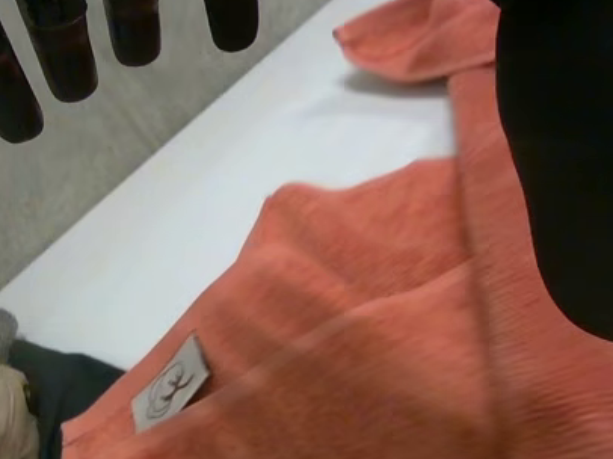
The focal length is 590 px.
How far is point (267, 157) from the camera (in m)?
0.478
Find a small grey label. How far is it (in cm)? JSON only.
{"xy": [169, 385], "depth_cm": 28.3}
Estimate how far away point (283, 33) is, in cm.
74.8
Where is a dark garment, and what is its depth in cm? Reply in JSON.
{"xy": [74, 379], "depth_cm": 36.1}
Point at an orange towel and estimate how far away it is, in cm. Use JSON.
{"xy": [399, 405], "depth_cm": 19.4}
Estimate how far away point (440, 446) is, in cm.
17.9
